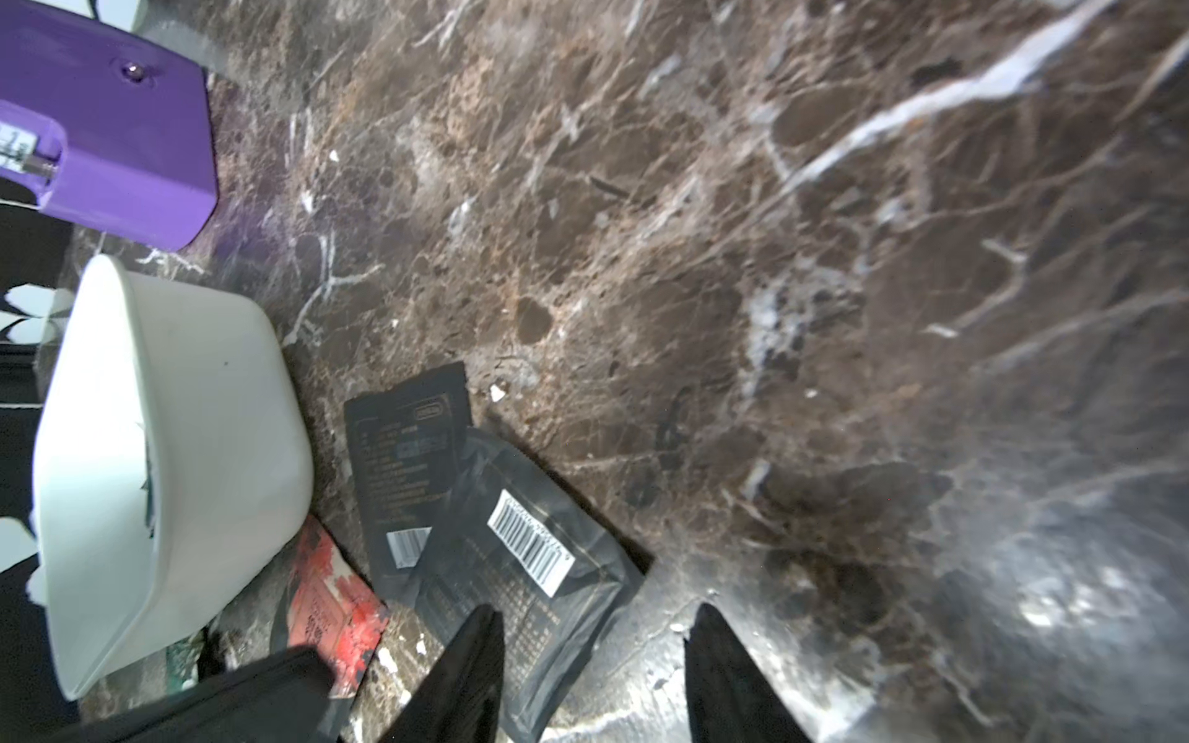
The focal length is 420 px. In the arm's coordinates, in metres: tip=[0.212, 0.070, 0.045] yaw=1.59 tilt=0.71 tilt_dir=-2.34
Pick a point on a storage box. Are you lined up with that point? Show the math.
Storage box: pixel (212, 400)
Spot straight below the gripper: (654, 560)
Gap right in the image ≈ -0.195 m
Gap up in the image ≈ 0.043 m
Image right, in the arm's axes = (cos(yaw), sin(yaw)) = (cos(1.59), sin(1.59)) = (-0.019, 1.000)
Image up, in the arm's axes = (-sin(yaw), cos(yaw)) = (-1.000, -0.019)
Move = gap right × image right + gap up × image up = -0.195 × (-0.019, 1.000) + 0.043 × (-1.000, -0.019) = (-0.039, -0.196) m
Target = tip + move = (0.212, 0.070) + (-0.039, -0.196) = (0.173, -0.126) m
Distance to move = √((-0.039)² + (-0.196)²) = 0.200 m
Lined up (within 0.02 m)? 0.200 ≥ 0.02, so no
